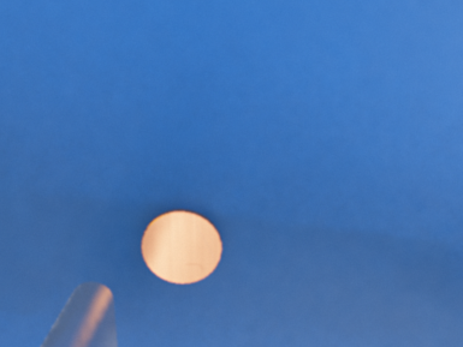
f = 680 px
* **left or right from the fingertips to the coin:** Left.
* **end effector aim correction toward the point at column 267, row 137:** 12mm left and 39mm up.
* **claw tip to the point at column 414, row 324 distance:** 30mm.
* **Image-frame vertical shift to point the gripper at the coin:** Up.
* **end effector advance needed to reach the coin:** 13mm.
